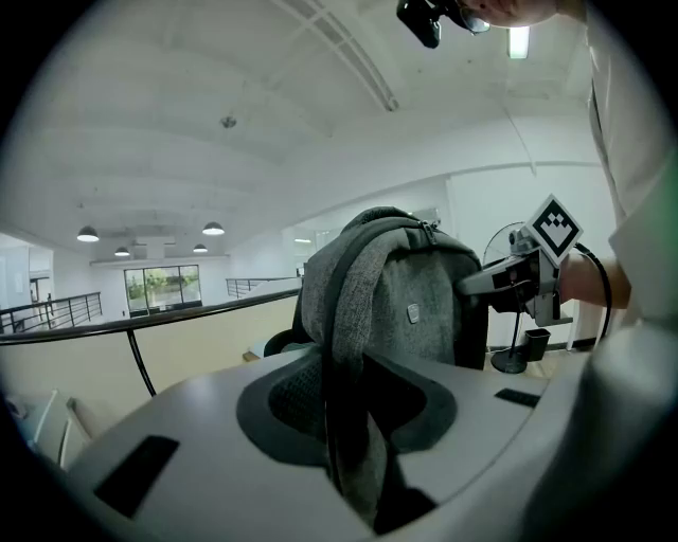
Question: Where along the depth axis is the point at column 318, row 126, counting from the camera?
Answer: 2.18 meters.

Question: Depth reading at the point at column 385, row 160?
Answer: 1.95 meters.

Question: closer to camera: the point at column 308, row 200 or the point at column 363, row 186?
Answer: The point at column 363, row 186.

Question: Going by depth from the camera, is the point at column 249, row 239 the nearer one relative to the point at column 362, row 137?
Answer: No.

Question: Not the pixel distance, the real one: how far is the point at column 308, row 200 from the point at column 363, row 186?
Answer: 1.16 meters.

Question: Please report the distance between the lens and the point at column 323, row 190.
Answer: 2.63 meters.

